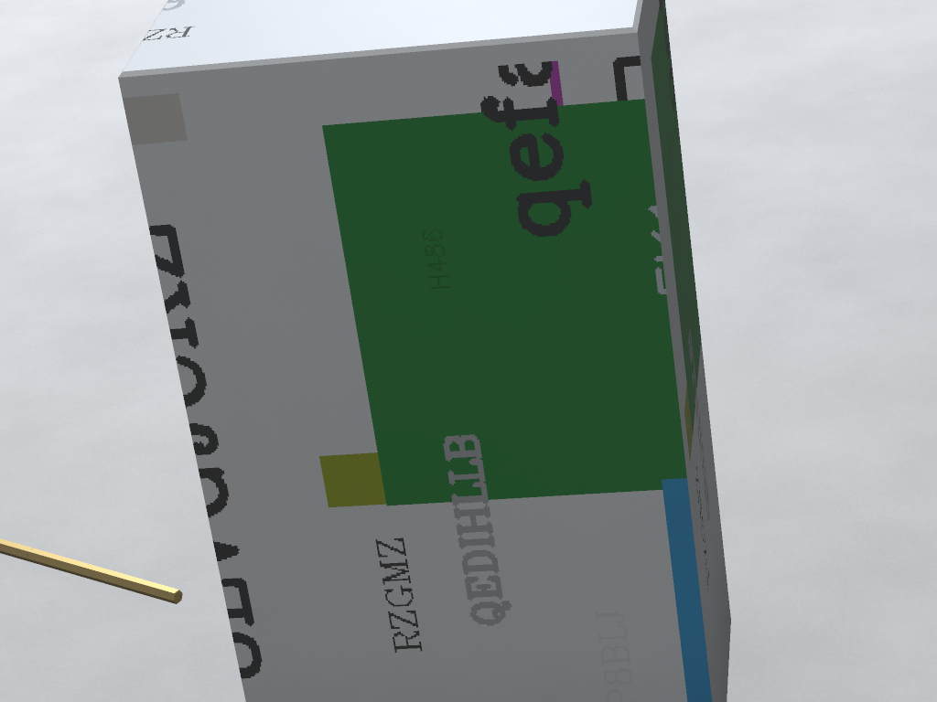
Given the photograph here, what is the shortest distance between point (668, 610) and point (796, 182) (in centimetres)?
31.4

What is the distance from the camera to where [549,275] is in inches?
19.18

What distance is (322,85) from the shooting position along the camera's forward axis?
47.5 cm

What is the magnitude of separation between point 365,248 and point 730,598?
156 millimetres

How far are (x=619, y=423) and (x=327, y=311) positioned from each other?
0.059m

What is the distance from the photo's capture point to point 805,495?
0.637 metres

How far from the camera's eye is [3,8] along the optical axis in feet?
3.521

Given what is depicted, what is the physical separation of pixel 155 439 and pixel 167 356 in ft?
0.167

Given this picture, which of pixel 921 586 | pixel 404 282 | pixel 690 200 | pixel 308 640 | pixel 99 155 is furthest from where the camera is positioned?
pixel 99 155

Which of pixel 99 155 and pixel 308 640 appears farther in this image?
pixel 99 155

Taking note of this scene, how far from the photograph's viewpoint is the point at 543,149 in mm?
476

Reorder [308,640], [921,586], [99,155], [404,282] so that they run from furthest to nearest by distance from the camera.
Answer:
[99,155]
[921,586]
[308,640]
[404,282]

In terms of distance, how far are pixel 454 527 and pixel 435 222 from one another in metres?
0.065

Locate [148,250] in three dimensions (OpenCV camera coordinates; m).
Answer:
(-0.100, -0.031, 0.827)

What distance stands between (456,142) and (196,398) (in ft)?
0.246

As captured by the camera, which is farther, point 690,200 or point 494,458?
point 690,200

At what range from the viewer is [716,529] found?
565 mm

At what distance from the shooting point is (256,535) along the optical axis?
0.520 meters

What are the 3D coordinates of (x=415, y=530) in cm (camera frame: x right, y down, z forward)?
(-1.0, 3.5, 51.5)

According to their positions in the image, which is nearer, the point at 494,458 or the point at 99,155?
the point at 494,458

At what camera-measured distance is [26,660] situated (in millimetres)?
618

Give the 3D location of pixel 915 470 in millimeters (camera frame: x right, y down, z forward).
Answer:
(108, 29, 641)

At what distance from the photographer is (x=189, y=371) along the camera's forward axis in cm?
50.5
